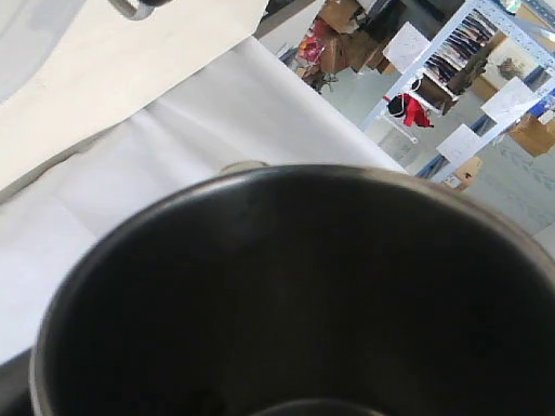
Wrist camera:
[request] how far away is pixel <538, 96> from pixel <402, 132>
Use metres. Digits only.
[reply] 0.951
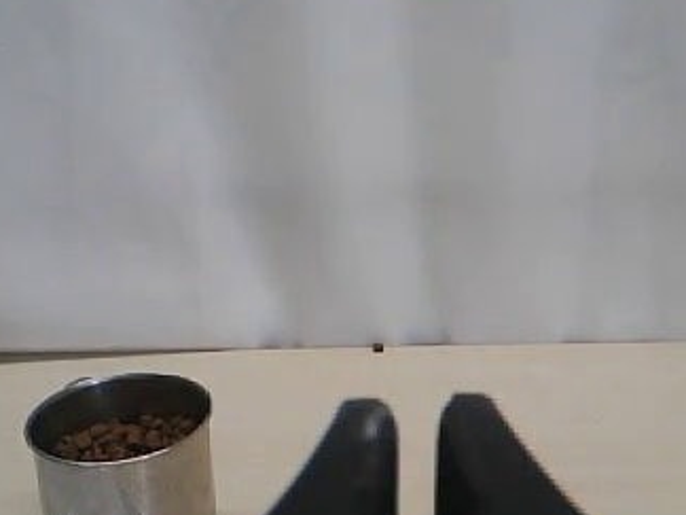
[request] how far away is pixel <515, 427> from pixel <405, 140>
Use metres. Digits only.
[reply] 0.200
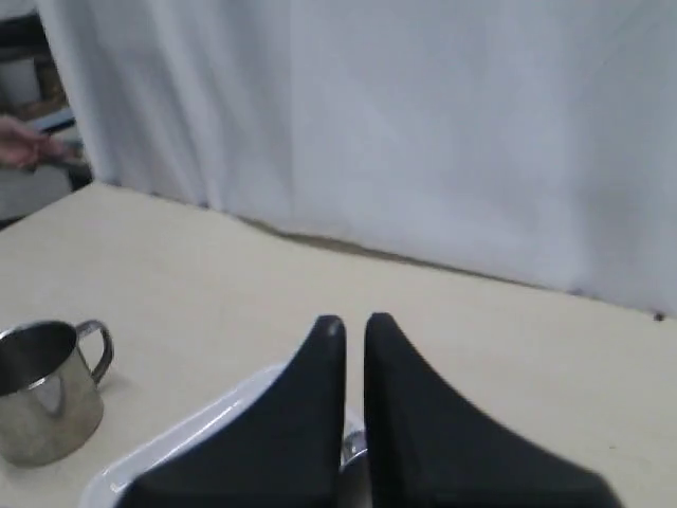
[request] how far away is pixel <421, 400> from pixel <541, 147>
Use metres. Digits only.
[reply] 0.458
